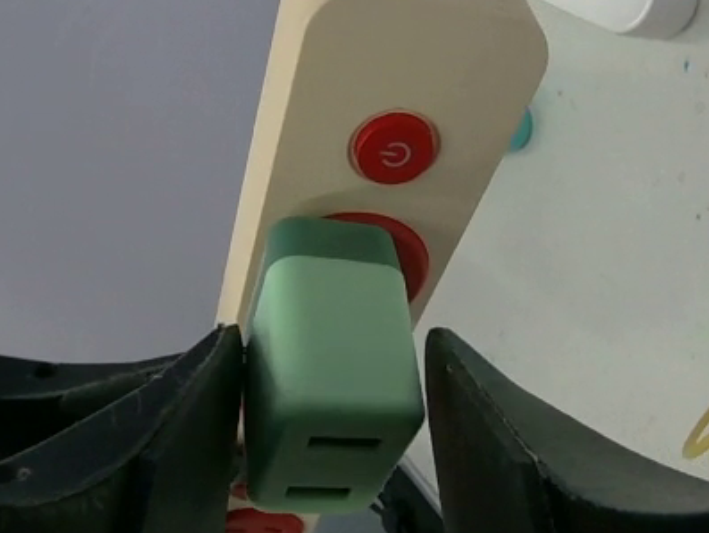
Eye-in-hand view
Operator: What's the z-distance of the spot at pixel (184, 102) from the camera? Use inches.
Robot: 23.7 in
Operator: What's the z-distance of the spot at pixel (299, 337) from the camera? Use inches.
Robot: 4.8 in
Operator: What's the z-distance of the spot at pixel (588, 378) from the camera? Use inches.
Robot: 14.9 in
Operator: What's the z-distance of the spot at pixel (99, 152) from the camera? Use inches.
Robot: 23.2 in
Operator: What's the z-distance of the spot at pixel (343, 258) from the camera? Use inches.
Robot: 5.2 in
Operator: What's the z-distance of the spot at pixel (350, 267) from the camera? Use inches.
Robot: 5.2 in
